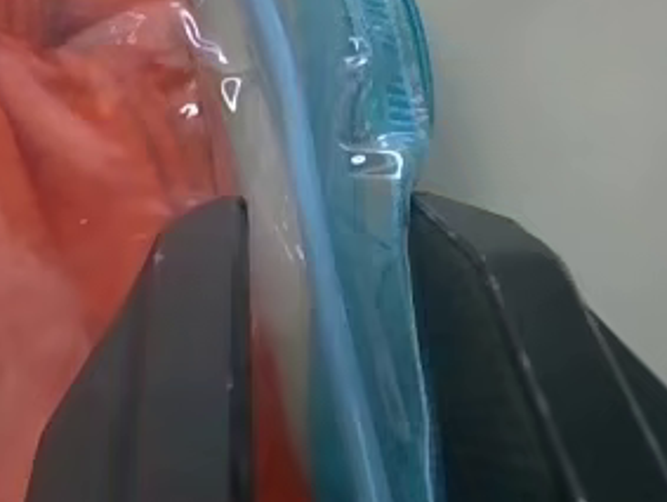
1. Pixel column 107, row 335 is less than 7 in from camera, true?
Yes
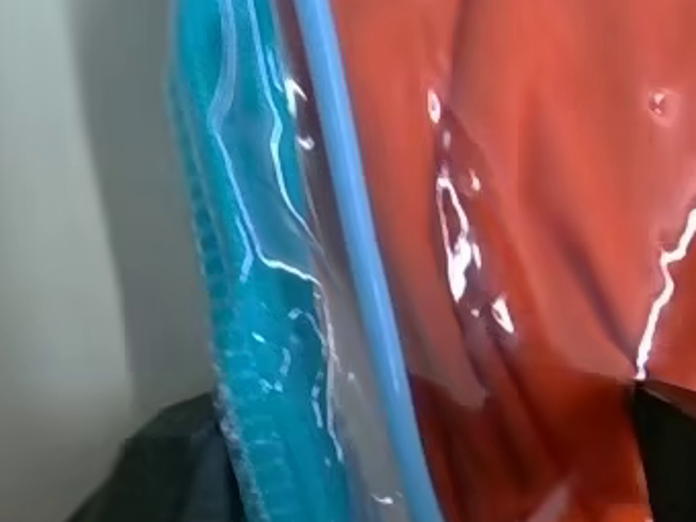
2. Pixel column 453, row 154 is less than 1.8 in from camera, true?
No
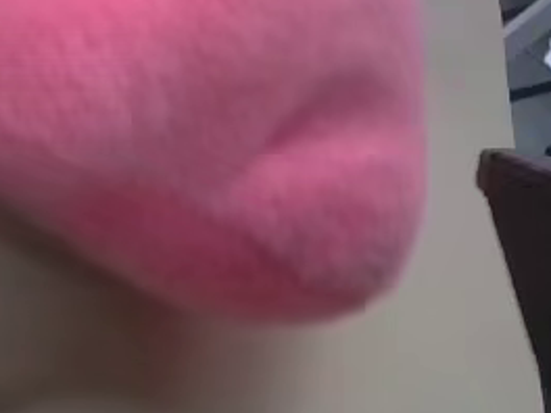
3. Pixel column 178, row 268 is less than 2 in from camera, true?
No
